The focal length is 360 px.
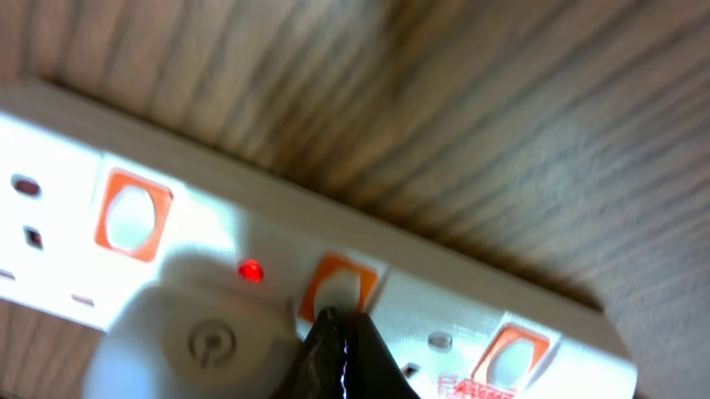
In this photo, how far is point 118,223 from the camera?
8.6 centimetres

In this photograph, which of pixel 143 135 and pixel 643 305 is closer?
pixel 143 135

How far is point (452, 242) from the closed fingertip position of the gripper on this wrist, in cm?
4.0

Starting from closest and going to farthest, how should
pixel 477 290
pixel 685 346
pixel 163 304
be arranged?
pixel 163 304 < pixel 477 290 < pixel 685 346

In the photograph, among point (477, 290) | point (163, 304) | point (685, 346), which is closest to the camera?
point (163, 304)

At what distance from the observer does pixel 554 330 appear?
0.100 m

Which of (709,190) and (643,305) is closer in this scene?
(709,190)

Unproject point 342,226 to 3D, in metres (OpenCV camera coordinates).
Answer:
(-0.003, 0.008, 0.096)

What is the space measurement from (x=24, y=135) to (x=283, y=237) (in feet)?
0.198

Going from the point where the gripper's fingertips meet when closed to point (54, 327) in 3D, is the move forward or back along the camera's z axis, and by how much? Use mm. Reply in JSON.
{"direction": "forward", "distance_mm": 71}

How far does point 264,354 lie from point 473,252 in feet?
0.223

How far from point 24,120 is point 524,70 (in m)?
0.110

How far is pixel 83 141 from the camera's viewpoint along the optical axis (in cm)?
8.1

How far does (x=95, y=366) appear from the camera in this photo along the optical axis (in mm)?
72

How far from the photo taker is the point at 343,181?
3.96 inches

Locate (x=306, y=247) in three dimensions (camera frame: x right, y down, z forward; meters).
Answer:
(-0.011, 0.012, 0.089)

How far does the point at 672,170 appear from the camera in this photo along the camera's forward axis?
0.291 ft

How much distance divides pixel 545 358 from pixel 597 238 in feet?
0.123

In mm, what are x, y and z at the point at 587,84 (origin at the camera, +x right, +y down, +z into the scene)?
(52, -25, 79)

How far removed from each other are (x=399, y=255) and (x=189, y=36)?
0.075 metres

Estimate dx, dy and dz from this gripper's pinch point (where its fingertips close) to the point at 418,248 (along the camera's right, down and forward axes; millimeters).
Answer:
(19, -20, 8)

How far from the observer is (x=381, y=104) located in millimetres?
87

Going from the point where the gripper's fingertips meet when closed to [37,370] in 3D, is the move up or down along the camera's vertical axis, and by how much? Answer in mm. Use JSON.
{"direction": "down", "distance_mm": 60}

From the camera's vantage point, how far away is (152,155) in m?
0.087

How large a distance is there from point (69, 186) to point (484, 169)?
3.96 inches

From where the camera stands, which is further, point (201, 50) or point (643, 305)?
point (643, 305)

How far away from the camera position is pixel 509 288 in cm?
10.6
